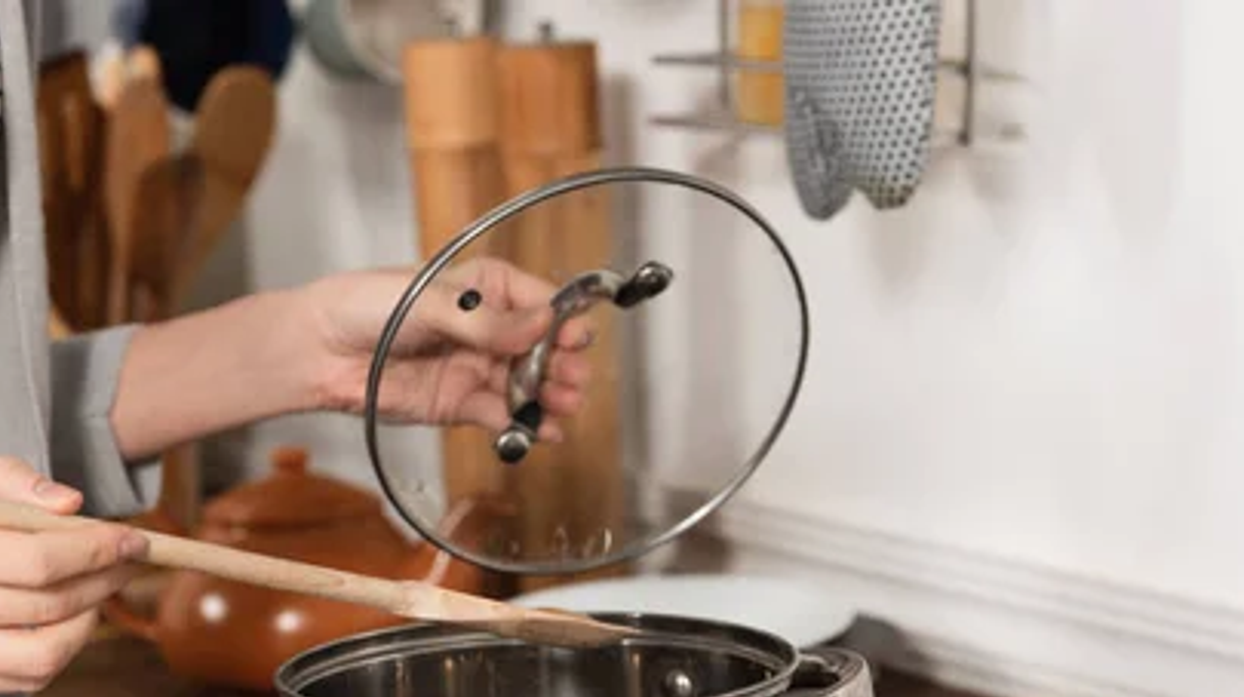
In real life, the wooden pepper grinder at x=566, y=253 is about twenty-six centimetres long.
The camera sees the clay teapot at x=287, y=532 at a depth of two hundred twenty-six centimetres.
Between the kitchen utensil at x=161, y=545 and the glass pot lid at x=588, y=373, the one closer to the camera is the kitchen utensil.
